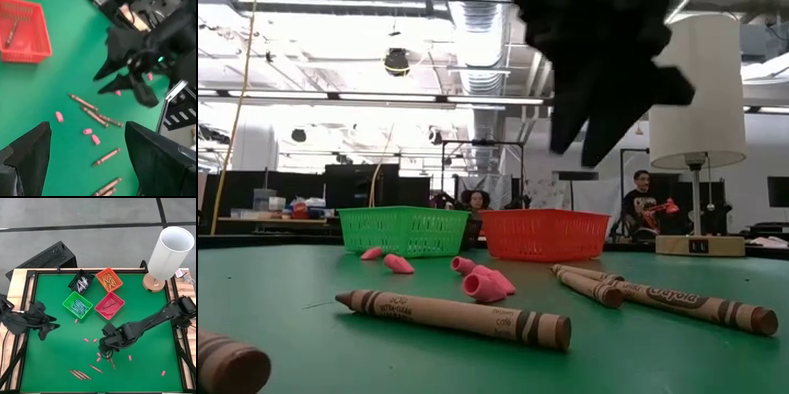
Query: Pick the nearer of the spot at (23, 137) and the spot at (101, 182). Return JSON.
Result: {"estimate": "spot at (23, 137)"}
Query: From where this photo was taken, how far away is the crayons @ (98, 118)? Answer in centimetres. Return JSON.
Result: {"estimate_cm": 49.0}
Query: Which sits further from the lens, the spot at (140, 164) or the spot at (67, 118)? Return JSON.
Result: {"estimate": "spot at (67, 118)"}
Query: Work out whether the spot at (117, 66) or the spot at (74, 17) is the more distant one. Return JSON.
Result: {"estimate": "spot at (74, 17)"}
Query: 50 centimeters: is the spot at (191, 67) farther than that from the camera? Return JSON.
Result: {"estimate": false}
Query: How distant is the spot at (140, 164) from the spot at (191, 67)? Answer in centimetres. Return JSON.
Result: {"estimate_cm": 22.6}
